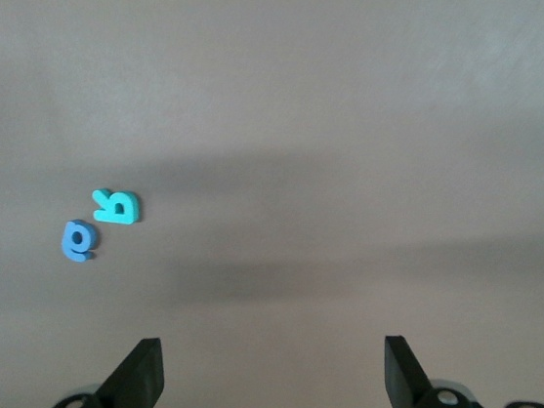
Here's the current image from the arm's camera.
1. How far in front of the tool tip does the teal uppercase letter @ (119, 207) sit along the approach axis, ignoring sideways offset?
5.7 in
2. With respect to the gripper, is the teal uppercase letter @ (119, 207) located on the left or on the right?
Left
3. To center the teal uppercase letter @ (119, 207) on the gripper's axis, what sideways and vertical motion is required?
5.2 in left, 1.6 in up
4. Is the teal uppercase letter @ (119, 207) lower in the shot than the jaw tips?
No
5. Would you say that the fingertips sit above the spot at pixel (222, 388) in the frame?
Yes
